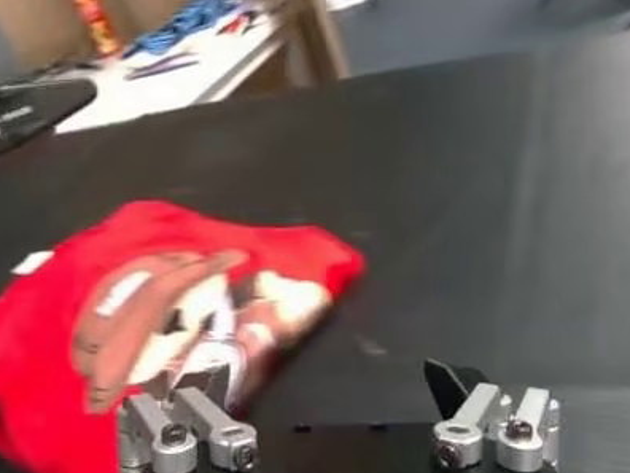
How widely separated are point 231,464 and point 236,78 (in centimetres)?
95.0

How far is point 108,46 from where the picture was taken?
1.423 meters

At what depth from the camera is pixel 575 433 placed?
0.718ft

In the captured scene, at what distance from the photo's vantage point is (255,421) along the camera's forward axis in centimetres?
27.5

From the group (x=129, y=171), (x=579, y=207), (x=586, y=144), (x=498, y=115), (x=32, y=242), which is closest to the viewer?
(x=579, y=207)

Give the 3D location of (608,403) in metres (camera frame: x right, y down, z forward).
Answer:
(0.126, 0.072, 0.224)

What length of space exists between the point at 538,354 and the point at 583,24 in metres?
2.808

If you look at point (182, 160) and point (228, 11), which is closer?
point (182, 160)

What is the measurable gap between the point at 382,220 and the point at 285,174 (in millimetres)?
143

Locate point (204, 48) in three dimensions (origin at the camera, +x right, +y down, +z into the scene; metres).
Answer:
(-0.211, -0.356, 1.000)

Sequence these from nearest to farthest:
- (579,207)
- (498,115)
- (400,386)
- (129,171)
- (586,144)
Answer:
(400,386) → (579,207) → (586,144) → (498,115) → (129,171)

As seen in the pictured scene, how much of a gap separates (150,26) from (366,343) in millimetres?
1504

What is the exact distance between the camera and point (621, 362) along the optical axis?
0.780ft

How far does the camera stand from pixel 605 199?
1.070 feet

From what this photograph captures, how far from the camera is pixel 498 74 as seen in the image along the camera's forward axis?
515 mm

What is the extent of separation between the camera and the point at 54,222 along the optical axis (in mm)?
584

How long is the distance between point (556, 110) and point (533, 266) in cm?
18.7

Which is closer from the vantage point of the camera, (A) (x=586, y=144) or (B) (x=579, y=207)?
(B) (x=579, y=207)

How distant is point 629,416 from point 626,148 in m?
0.212

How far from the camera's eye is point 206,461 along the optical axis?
0.150 metres

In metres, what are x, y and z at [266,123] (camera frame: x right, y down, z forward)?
(-0.057, -0.131, 0.615)

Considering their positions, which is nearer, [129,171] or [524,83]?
[524,83]

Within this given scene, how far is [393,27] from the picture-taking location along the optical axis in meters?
3.508
